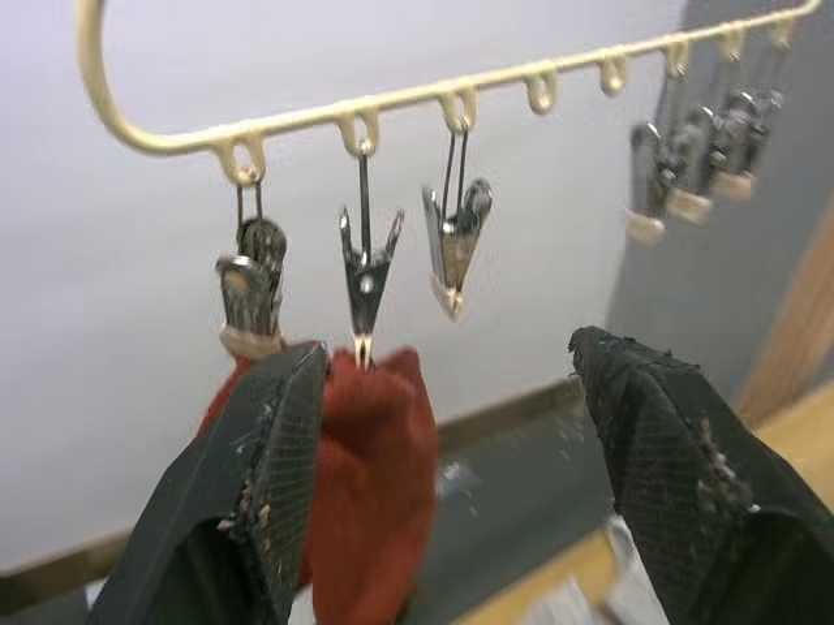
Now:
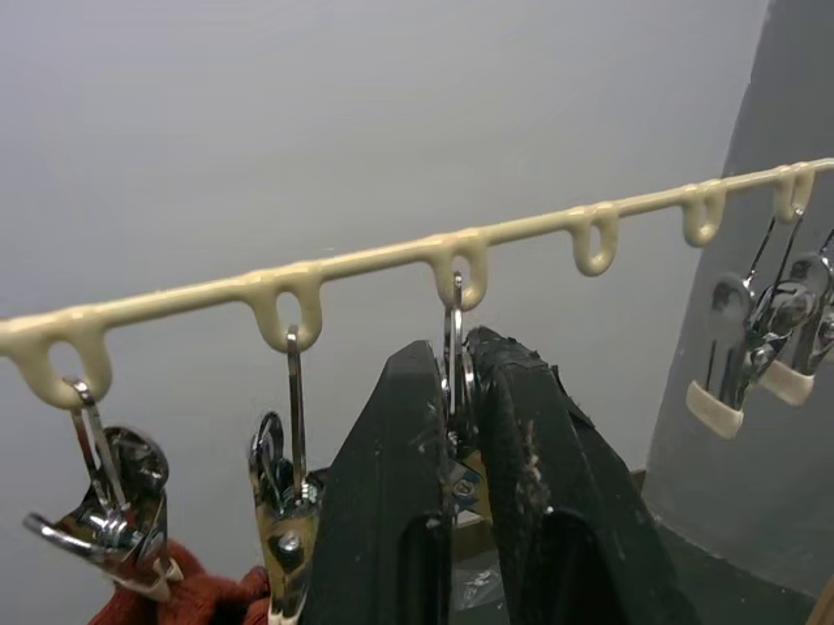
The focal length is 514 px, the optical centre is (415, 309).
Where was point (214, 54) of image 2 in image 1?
out of view
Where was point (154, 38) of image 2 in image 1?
out of view
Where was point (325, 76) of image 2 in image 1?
out of view
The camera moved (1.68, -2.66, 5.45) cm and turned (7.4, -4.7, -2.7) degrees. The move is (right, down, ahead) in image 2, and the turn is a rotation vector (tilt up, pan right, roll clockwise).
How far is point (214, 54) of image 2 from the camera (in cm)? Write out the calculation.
Match in image 1: out of view, so can't triangulate
Depth ~ 55.3 cm
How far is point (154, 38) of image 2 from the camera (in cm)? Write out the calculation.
Match in image 1: out of view, so can't triangulate
Depth ~ 52.6 cm
